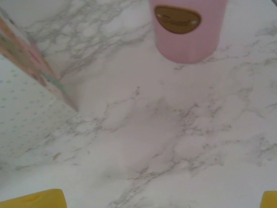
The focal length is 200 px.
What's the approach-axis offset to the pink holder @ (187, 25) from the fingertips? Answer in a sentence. The gripper's remaining advance to be level with the pink holder @ (187, 25) is 19.3 cm.
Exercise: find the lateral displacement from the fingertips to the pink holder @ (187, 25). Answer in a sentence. Compared with the fingertips, the pink holder @ (187, 25) sits off to the side by 2.8 cm right.
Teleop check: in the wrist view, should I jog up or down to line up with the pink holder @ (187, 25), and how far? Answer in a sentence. In tool coordinates, the vertical delta from the gripper's pointing axis to the pink holder @ (187, 25) is 7.9 cm up.
